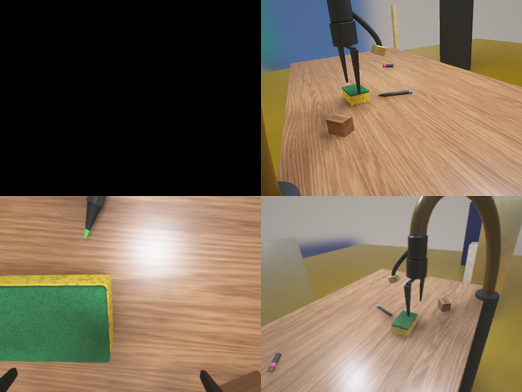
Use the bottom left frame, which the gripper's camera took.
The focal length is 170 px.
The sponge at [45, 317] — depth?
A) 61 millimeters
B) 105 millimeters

B

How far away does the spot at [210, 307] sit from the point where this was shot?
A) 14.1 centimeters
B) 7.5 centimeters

A

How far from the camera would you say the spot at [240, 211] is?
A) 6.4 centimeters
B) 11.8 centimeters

B

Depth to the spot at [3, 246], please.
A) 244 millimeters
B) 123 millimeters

B

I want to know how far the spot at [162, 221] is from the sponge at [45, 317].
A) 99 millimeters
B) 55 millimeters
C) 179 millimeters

A

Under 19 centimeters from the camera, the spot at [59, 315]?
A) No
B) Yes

B

